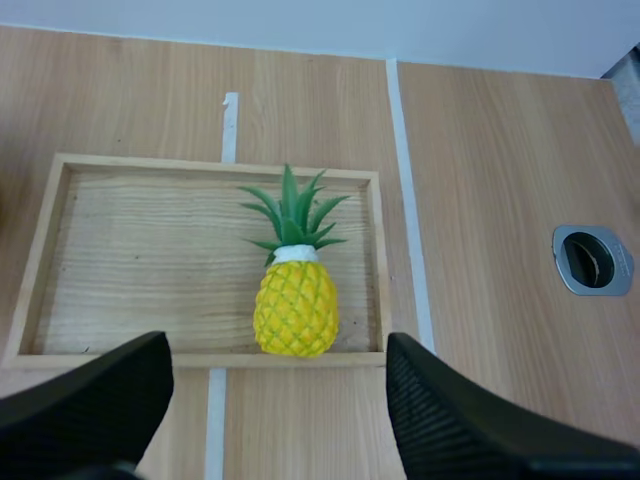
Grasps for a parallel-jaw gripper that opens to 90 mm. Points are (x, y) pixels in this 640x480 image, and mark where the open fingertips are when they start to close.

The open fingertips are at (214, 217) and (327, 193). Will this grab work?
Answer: No

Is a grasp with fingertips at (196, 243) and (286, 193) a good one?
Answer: No

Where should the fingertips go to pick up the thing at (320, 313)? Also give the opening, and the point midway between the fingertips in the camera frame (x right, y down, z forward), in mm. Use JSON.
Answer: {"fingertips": [[232, 290], [345, 265]], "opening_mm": 81, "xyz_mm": [-22, 24, 272]}

